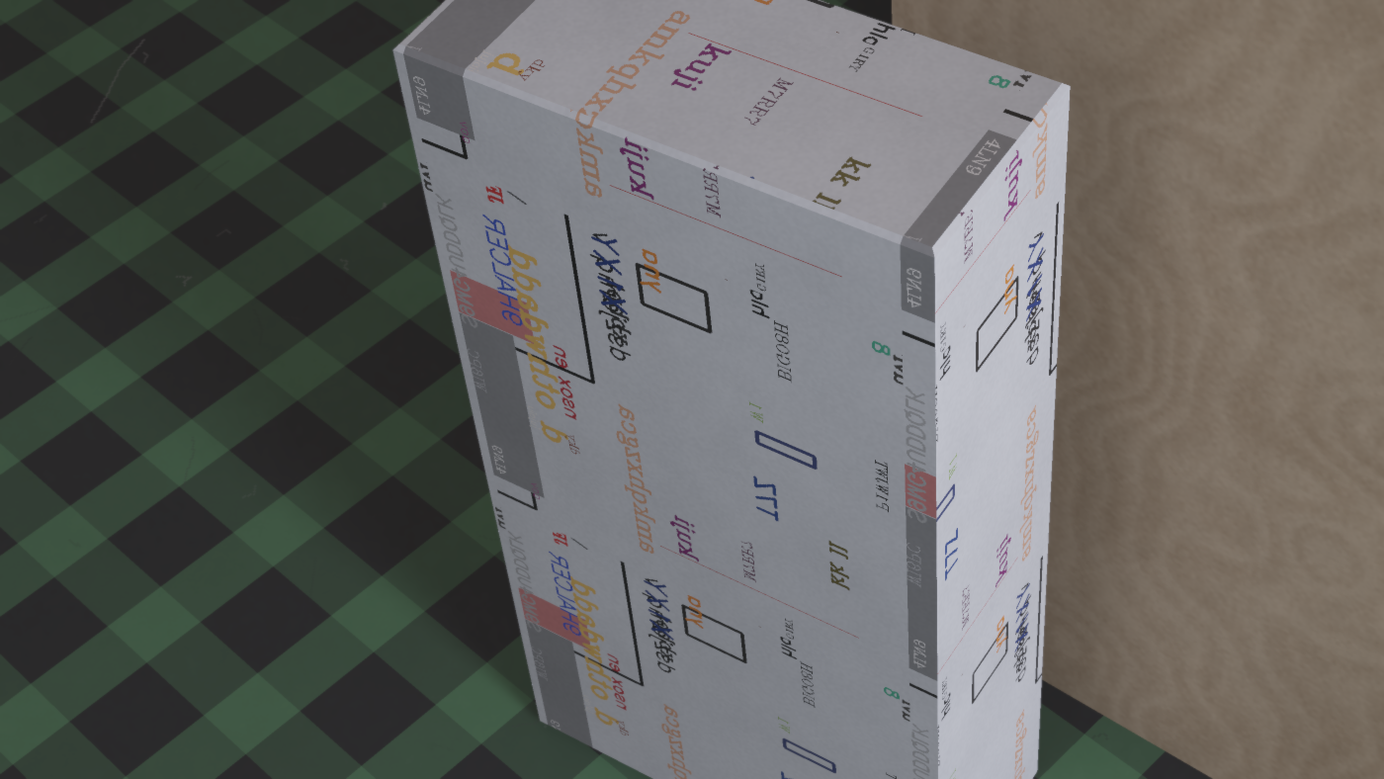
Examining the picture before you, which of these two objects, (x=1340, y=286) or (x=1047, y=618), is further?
(x=1047, y=618)

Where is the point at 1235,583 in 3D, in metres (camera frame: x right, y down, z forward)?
(0.089, 0.032, 0.399)

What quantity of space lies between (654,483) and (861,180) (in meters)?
0.082

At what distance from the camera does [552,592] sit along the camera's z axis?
16.59 inches

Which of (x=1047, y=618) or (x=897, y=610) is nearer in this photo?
(x=897, y=610)

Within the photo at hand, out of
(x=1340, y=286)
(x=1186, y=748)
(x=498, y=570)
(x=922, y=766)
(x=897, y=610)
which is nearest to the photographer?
(x=1340, y=286)

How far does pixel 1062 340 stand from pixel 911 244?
90 mm

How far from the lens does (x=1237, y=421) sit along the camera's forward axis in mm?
372

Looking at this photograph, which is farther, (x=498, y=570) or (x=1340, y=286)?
(x=498, y=570)

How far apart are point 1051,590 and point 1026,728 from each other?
2.6cm

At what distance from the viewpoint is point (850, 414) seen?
1.100 feet

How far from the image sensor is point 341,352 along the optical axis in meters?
0.530

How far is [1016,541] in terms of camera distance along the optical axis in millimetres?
378

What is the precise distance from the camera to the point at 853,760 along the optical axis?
40.1cm

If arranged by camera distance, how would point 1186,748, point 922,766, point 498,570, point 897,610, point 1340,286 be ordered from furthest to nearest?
point 498,570, point 1186,748, point 922,766, point 897,610, point 1340,286

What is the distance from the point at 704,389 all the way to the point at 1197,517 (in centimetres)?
9.3

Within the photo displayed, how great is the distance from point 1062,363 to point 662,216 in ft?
0.300

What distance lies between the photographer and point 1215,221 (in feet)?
1.139

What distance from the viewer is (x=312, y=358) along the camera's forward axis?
0.529 m

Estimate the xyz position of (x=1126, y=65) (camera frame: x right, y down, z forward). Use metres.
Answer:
(0.061, -0.045, 0.339)

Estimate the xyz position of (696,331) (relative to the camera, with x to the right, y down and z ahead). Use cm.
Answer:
(0.1, -0.8, 34.3)

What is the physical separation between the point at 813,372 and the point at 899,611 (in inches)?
1.89

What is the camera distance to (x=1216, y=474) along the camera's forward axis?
384 mm
